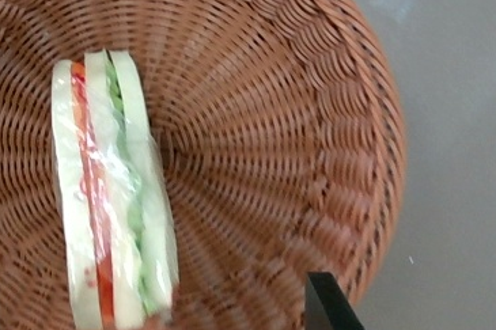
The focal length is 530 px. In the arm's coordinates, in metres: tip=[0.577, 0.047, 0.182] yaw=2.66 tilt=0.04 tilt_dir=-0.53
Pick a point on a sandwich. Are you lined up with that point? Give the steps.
Sandwich: pixel (120, 238)
Where the gripper would land: (174, 128)
Error right in the image ≈ -0.021 m
Error up in the image ≈ -0.030 m
Image right, in the arm's axes = (cos(yaw), sin(yaw)) = (cos(2.66), sin(2.66)) = (-0.886, 0.463)
Image up, in the arm's axes = (-sin(yaw), cos(yaw)) = (-0.463, -0.886)
Move = error right × image right + error up × image up = -0.021 × (-0.886, 0.463) + (-0.030) × (-0.463, -0.886) = (0.032, 0.017) m
Target = tip + move = (0.577, 0.047) + (0.032, 0.017) = (0.609, 0.064) m
Distance to move = √(0.032² + 0.017²) = 0.036 m
Lined up (within 0.02 m)? 0.036 ≥ 0.02, so no
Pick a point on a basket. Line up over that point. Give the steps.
Basket: pixel (268, 82)
Where the gripper would land: (174, 128)
Error right in the image ≈ 0.058 m
Error up in the image ≈ 0.028 m
Image right, in the arm's axes = (cos(yaw), sin(yaw)) = (cos(2.66), sin(2.66)) = (-0.886, 0.463)
Image up, in the arm's axes = (-sin(yaw), cos(yaw)) = (-0.463, -0.886)
Move = error right × image right + error up × image up = 0.058 × (-0.886, 0.463) + 0.028 × (-0.463, -0.886) = (-0.064, 0.002) m
Target = tip + move = (0.577, 0.047) + (-0.064, 0.002) = (0.513, 0.049) m
Distance to move = √((-0.064)² + 0.002²) = 0.064 m
Already lined up (within 0.02 m)? 0.064 ≥ 0.02, so no
